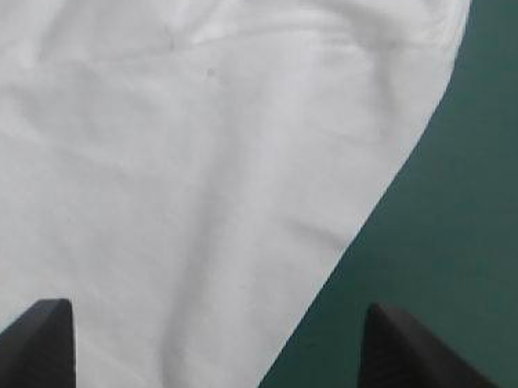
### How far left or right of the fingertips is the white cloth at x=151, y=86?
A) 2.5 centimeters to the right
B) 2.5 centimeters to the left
B

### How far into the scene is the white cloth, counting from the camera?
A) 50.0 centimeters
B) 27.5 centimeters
B

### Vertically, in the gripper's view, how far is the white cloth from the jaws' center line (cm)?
0.8 centimeters up

